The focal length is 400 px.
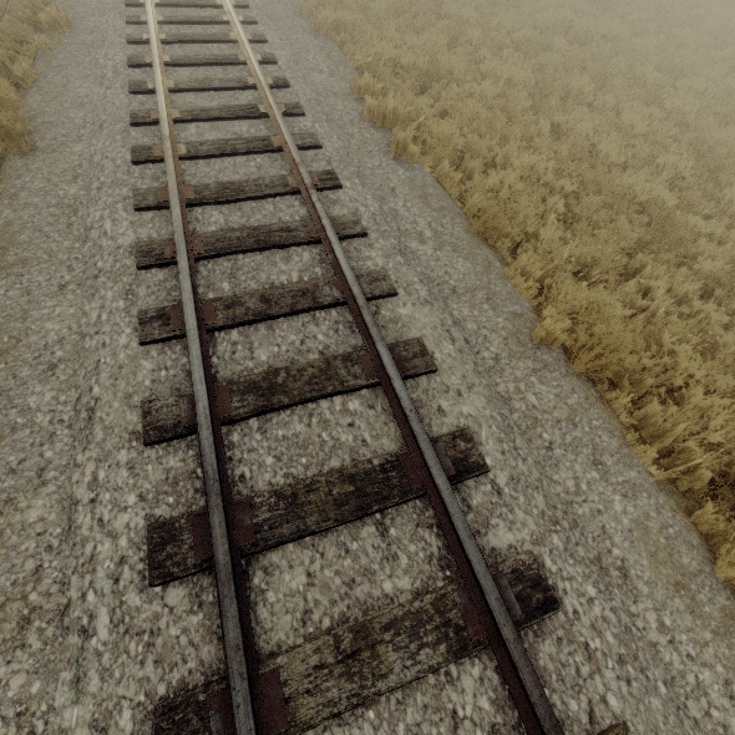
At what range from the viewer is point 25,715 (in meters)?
2.33

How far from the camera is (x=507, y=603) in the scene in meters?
2.68

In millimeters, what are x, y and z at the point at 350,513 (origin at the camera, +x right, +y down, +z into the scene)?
(-121, 1049, 2902)

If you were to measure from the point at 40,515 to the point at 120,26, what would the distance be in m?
9.10

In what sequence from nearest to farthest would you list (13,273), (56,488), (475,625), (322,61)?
(475,625)
(56,488)
(13,273)
(322,61)

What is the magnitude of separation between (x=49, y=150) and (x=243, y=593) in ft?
20.5

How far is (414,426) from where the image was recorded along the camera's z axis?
3133 millimetres

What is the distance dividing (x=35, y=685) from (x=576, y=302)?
564 centimetres

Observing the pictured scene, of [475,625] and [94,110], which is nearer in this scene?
[475,625]

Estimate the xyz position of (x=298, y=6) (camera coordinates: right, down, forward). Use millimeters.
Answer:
(-1689, -8810, 9476)

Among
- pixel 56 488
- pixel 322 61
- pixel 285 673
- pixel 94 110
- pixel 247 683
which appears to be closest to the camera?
pixel 247 683

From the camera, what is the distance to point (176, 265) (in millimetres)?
4148

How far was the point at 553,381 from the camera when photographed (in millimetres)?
3979

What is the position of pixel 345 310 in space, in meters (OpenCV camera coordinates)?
(-0.22, -0.58, 4.02)

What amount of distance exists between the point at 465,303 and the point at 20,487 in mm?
4264

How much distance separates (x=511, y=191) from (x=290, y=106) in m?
3.73

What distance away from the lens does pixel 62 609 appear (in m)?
2.62

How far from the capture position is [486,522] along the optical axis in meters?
3.02

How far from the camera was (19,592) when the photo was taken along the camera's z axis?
2639 mm

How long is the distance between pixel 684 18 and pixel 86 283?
18074mm

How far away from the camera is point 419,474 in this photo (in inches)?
122

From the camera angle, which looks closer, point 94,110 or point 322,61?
point 94,110

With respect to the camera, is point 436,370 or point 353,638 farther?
point 436,370
